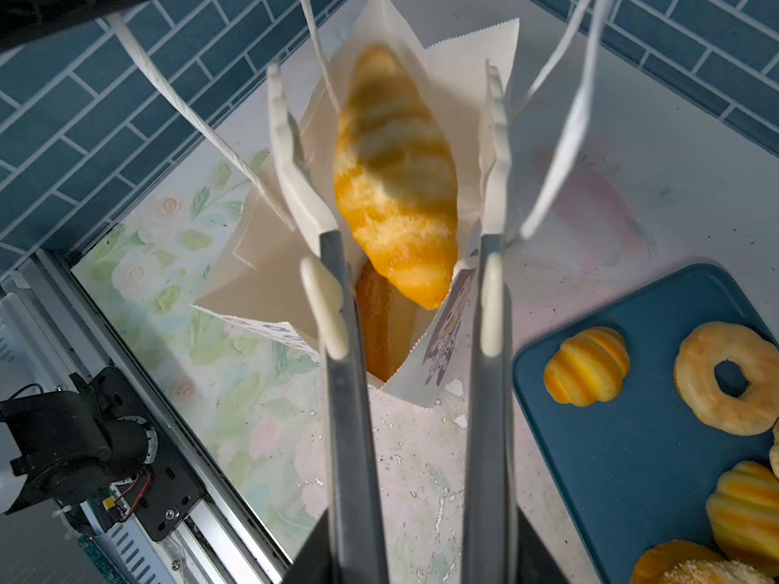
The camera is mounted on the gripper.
**Given the fingertips' 80cm straight-line range, does the small ridged roll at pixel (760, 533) lie in range? (yes/no)**
yes

**From the camera's view, to reach the small ridged roll, which way must the blue tray at pixel (639, 462) travel horizontally?**
right

**Does moving the gripper forward 50cm result in the fingertips passing the blue tray at pixel (639, 462)? (yes/no)**
yes

